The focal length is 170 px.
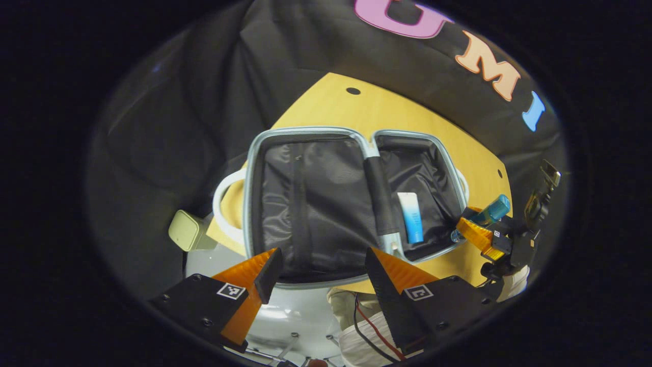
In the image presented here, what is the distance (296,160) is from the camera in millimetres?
304

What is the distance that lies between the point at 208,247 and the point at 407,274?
43.01 inches

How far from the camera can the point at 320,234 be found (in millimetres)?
250

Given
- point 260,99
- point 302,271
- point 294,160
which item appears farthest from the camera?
point 260,99

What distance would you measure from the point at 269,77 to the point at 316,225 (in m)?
0.774

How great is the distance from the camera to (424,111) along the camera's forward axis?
0.539m

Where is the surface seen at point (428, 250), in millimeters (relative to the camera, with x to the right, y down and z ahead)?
(211, 150, 267)

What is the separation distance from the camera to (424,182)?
1.212 feet

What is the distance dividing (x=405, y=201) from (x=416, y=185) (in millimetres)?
72

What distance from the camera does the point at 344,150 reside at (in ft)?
1.054

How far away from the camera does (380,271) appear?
0.092 meters

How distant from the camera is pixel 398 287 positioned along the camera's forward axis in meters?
0.065

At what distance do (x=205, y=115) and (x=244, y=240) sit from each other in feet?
2.077

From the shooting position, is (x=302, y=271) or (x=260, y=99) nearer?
(x=302, y=271)

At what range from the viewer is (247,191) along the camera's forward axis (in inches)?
9.33

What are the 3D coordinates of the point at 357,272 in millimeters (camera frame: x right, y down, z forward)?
(47, 153, 218)

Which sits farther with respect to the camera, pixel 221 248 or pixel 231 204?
pixel 221 248

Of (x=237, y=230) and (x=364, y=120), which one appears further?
(x=364, y=120)

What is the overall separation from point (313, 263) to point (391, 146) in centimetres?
32.6

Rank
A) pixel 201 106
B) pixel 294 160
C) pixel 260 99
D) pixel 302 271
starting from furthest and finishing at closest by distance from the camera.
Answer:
pixel 260 99 → pixel 201 106 → pixel 294 160 → pixel 302 271

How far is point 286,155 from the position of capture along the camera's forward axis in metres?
0.306

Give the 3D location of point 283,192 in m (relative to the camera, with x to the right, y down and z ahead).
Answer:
(-0.075, 0.012, 0.274)

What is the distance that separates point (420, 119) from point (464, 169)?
0.282 m
